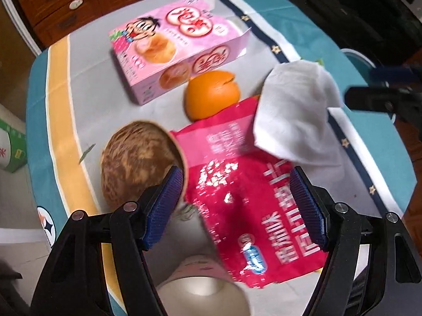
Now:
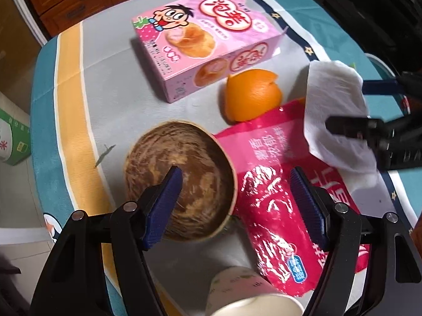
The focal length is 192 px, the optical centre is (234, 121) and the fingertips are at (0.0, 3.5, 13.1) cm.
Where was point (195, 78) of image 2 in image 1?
[160, 82]
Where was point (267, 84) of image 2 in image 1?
[222, 84]
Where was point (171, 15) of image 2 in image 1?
[141, 26]
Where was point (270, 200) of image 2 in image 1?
[226, 190]
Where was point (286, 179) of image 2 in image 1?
[242, 172]
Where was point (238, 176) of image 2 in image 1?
[194, 168]
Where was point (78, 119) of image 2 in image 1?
[66, 123]
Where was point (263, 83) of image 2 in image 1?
[219, 84]
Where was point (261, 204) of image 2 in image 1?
[217, 195]
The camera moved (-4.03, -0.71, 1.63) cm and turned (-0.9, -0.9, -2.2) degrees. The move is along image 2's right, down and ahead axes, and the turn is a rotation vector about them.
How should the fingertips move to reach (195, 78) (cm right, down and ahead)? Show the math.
In image 1: (160, 82)
Lens distortion: too large to triangulate
Estimated depth: about 18.8 cm
Right of the camera: about -3.9 cm
Down from the camera: about -4.4 cm
From the fingertips = (right, down, depth) - fingertips = (-3.9, -4.4, 18.8) - (0.0, 3.5, 13.1) = (-3.9, -7.9, 5.7) cm
Would closing now pinch that exact spot? no
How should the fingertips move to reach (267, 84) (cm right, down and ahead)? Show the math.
In image 1: (222, 84)
Lens distortion: small
Corrected for the turn = (222, 84) rotated by (0.9, 0.9, 2.2) degrees = (226, 81)
Disparity in x = 226 - 267 = -41 px
Pixels from centre = 226 - 234 = -8 px
Depth = (focal length * move right - pixels from centre * move ahead) / disparity = (192 * (-4.03) - (-8) * 1.63) / (-41) = (-773.76 - (-13.04)) / (-41) = -760.72 / (-41) = 18.6 cm
Right of the camera = (x - centre x) * depth / focal length = (267 - 234) * 18.6 / 192 = 3.2 cm
Down from the camera = (y - centre y) * depth / focal length = (84 - 121) * 18.6 / 192 = -3.6 cm
From the fingertips = (right, down, depth) - fingertips = (3.2, -3.6, 18.6) - (0.0, 3.5, 13.1) = (3.2, -7.1, 5.5) cm
Would closing now pinch that exact spot? no
